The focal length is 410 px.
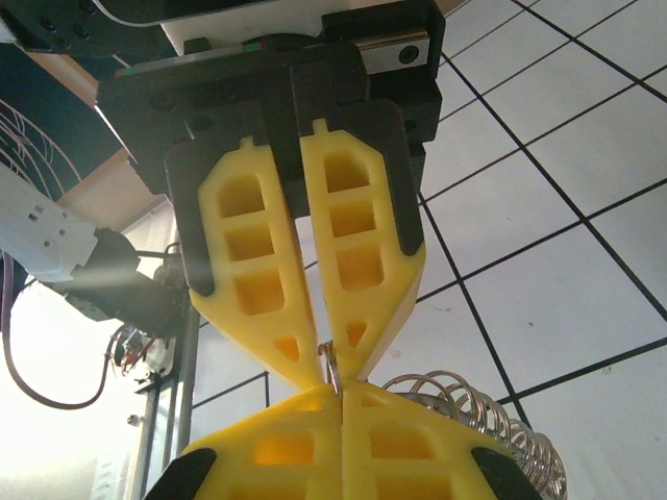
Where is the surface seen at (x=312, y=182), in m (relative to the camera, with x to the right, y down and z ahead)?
(-0.005, -0.017, 0.099)

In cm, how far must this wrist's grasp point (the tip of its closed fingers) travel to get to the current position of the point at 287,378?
1.4

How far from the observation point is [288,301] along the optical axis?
9.5 cm

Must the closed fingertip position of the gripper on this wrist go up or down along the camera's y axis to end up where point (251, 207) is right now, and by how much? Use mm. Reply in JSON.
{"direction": "up", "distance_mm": 46}

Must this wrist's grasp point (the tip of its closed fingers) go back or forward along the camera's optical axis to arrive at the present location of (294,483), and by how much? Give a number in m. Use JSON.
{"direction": "back", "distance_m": 0.036}

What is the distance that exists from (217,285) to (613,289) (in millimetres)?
271

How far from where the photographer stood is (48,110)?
0.64 meters

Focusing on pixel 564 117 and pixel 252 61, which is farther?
pixel 564 117

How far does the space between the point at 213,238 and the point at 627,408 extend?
252 mm

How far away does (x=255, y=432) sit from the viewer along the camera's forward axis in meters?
0.07

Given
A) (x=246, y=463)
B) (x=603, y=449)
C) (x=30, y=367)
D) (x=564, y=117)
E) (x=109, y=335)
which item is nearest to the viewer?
(x=246, y=463)

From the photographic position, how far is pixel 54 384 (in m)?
0.62

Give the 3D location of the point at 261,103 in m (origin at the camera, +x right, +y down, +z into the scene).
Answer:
(-0.019, -0.040, 0.110)

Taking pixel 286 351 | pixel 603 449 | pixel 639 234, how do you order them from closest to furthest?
pixel 286 351 < pixel 603 449 < pixel 639 234

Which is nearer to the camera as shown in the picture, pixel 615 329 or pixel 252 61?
pixel 252 61

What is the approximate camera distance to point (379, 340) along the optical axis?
0.10 meters

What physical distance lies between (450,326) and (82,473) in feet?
1.48

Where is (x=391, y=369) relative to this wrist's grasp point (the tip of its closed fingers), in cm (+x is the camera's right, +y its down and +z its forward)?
(4.4, 5.6, 23.1)

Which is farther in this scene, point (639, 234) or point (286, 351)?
point (639, 234)

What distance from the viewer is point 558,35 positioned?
422 millimetres

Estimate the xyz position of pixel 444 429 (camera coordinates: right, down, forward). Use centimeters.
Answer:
(1.9, 2.9, 6.8)

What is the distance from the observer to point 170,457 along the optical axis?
0.40m

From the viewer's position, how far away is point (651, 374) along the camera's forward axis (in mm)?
232

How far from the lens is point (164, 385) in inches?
18.34

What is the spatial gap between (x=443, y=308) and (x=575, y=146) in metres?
0.18

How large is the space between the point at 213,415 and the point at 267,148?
367mm

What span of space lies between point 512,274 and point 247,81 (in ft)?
0.87
